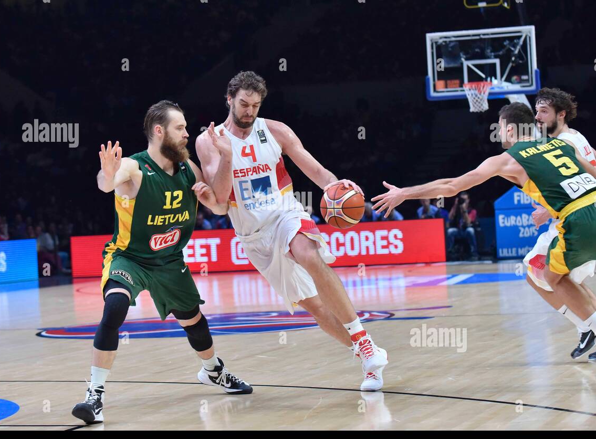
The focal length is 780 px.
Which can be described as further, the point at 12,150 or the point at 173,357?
the point at 12,150

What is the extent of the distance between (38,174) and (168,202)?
17.5 meters

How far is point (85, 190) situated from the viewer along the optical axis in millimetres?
20936

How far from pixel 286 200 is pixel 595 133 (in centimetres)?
1614

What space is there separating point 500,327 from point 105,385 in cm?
386

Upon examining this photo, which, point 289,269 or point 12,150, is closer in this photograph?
point 289,269

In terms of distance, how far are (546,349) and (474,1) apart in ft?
32.9

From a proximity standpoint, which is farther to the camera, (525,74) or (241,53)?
(241,53)

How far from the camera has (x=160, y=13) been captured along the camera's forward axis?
76.7 ft

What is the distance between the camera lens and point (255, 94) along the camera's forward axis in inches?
210

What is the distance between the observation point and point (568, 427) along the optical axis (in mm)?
3869

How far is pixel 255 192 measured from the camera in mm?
5521

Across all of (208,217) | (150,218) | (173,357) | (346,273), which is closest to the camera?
(150,218)

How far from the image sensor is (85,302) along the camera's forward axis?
12071mm

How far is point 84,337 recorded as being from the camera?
8.24m

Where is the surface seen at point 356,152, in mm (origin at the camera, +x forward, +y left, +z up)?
(21143, -1591, 1812)

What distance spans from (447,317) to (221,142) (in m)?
4.27

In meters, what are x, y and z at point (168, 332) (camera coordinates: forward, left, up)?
(8.43, 1.41, -1.22)

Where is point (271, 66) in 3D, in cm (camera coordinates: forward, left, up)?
(2275, 77, 446)

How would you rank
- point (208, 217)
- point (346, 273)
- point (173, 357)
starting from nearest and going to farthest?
point (173, 357), point (346, 273), point (208, 217)

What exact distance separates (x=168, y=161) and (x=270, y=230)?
88 centimetres

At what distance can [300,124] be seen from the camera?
851 inches

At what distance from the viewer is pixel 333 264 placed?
53.5 feet
